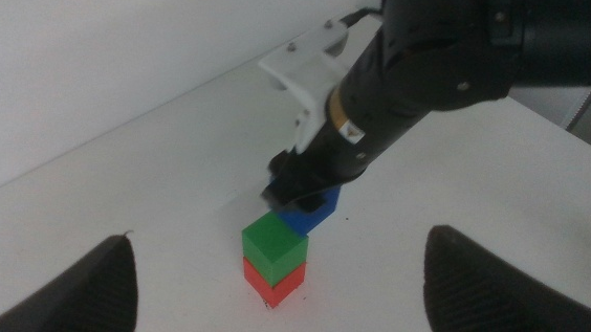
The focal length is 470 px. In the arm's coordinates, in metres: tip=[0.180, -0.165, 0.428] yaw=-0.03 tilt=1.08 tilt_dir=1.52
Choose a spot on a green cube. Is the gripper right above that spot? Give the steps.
Green cube: pixel (276, 247)
Spot straight below the gripper: below the picture
Gap right in the picture ≈ 0.015 m
Gap up in the picture ≈ 0.177 m
Picture right, in the arm's axes = (cos(yaw), sin(yaw)) = (cos(-0.03), sin(-0.03)) = (1.000, -0.030)
Picture up, in the arm's axes = (-sin(yaw), cos(yaw)) = (0.030, 1.000)
Move = gap right × picture right + gap up × picture up = 0.015 × (1.000, -0.030) + 0.177 × (0.030, 1.000) = (0.020, 0.177) m
Goal = tip + move = (0.180, -0.165) + (0.020, 0.177) = (0.200, 0.012) m
Distance to move = √(0.020² + 0.177²) = 0.178 m
Lined up (within 0.02 m)? 0.178 ≥ 0.02, so no
